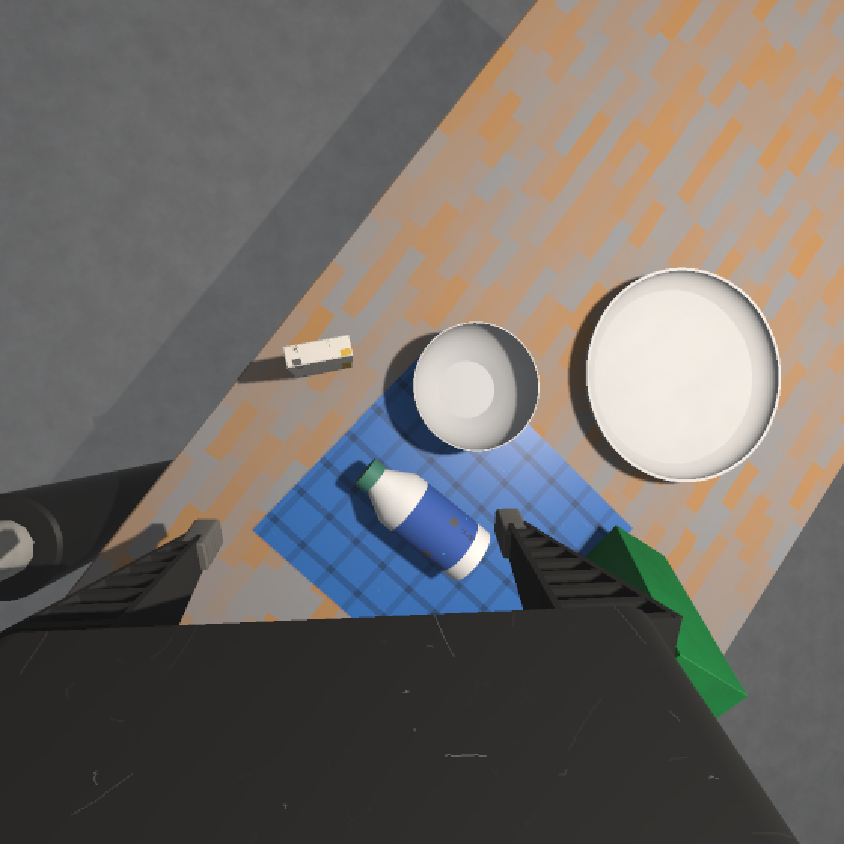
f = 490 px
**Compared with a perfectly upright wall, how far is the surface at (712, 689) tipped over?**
64 deg.

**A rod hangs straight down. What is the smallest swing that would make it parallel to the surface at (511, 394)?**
49 deg.

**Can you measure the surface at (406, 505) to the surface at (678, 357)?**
0.334 metres.

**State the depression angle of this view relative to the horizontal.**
81 deg.

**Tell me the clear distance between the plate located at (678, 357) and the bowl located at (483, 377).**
0.061 metres.

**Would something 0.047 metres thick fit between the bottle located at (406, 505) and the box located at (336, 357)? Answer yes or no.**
Yes.

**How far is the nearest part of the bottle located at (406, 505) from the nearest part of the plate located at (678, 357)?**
0.151 metres.

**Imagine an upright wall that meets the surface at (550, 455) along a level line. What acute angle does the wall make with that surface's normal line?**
2 deg.

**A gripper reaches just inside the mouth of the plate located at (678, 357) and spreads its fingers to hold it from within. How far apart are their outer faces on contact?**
0.214 metres.

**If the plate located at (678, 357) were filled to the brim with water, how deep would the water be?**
0.018 metres.

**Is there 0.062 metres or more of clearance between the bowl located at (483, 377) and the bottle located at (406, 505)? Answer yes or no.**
No.

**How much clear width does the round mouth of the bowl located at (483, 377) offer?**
0.116 metres.

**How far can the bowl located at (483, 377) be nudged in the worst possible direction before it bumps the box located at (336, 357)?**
0.056 metres.

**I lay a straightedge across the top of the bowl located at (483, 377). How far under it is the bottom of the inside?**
0.041 metres.

